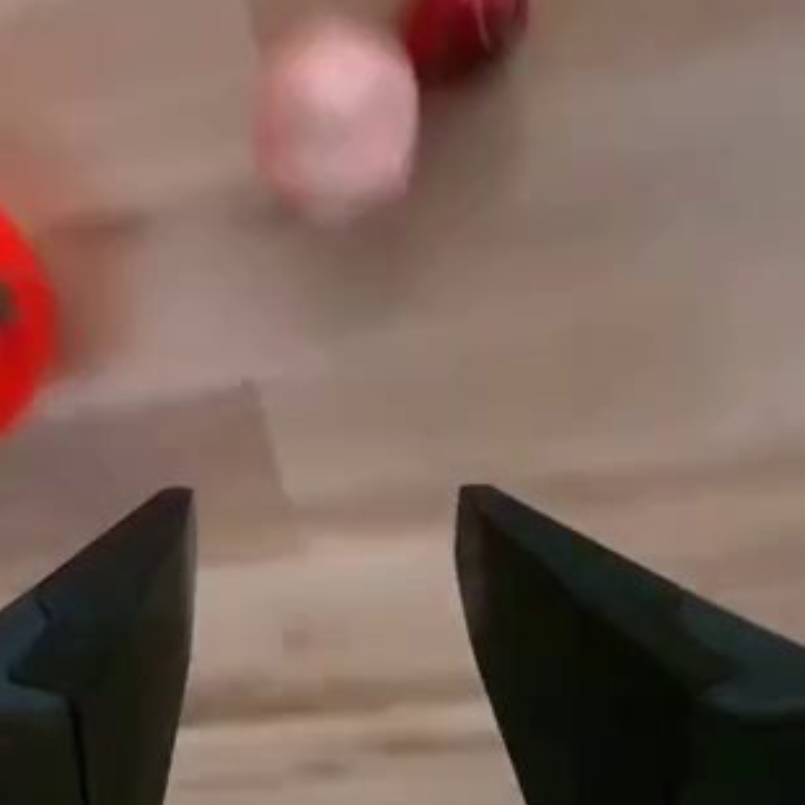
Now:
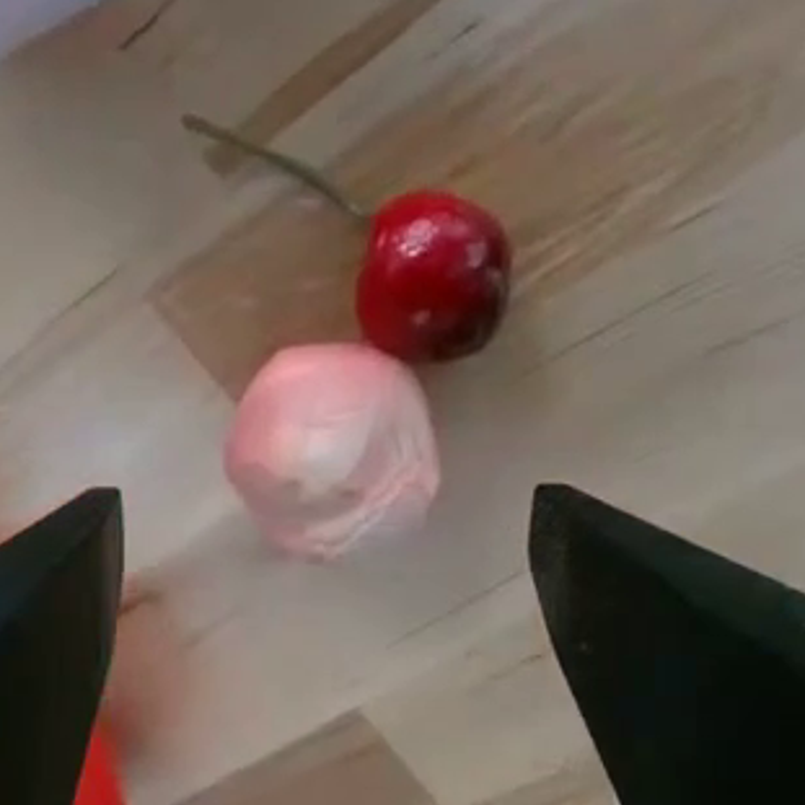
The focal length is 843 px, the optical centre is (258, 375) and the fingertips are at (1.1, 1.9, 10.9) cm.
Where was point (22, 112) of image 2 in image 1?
out of view
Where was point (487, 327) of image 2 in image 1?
[487, 68]
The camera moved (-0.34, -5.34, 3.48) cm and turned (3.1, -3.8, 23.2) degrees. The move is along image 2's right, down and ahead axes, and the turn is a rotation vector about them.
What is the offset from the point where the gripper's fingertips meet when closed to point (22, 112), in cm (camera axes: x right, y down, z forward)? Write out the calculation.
Same point in image 1: out of view, so can't triangulate
Depth ≈ 12.9 cm
Right of the camera = (x − centre x) × depth ÷ focal length = (22 − 258) × 12.9 ÷ 843 = -3.6 cm
Down from the camera = (y − centre y) × depth ÷ focal length = (112 − 375) × 12.9 ÷ 843 = -4.0 cm
From the fingertips = (right, down, depth) − fingertips = (-3.6, -4.0, 12.9) − (1.1, 1.9, 10.9) = (-4.7, -5.9, 2.0) cm
Between the fingers? no
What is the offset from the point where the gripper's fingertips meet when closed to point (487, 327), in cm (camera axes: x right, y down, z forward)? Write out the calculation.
Same point in image 1: (487, 68)
Lens distortion: small
Without the rotation = (487, 68) rotated by (-3.1, 3.8, -23.2) degrees = (410, 38)
Parallax in y = 38 − 327 = -289 px
Pixels from centre = 38 − 375 = -337 px
Depth = (focal length × move down − pixels from centre × move ahead) ÷ parallax = (843 × (-5.34) − (-337) × 3.48) ÷ (-289) = (-4501.62 − (-1172.76)) ÷ (-289) = -3328.86 ÷ (-289) = 11.5 cm
Right of the camera = (x − centre x) × depth ÷ focal length = (487 − 258) × 11.5 ÷ 843 = 3.1 cm
Down from the camera = (y − centre y) × depth ÷ focal length = (327 − 375) × 11.5 ÷ 843 = -0.7 cm
From the fingertips = (right, down, depth) − fingertips = (3.1, -0.7, 11.5) − (1.1, 1.9, 10.9) = (2.0, -2.6, 0.6) cm
Between the fingers? no
